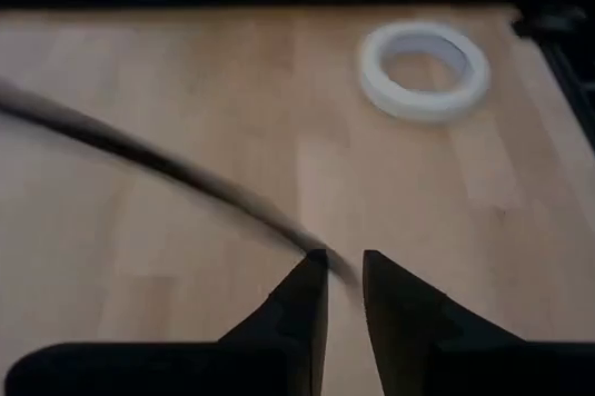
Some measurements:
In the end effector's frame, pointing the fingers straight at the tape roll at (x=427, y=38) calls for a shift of 10 cm right and 9 cm up.
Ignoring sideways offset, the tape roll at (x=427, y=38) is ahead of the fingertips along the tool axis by 28 cm.
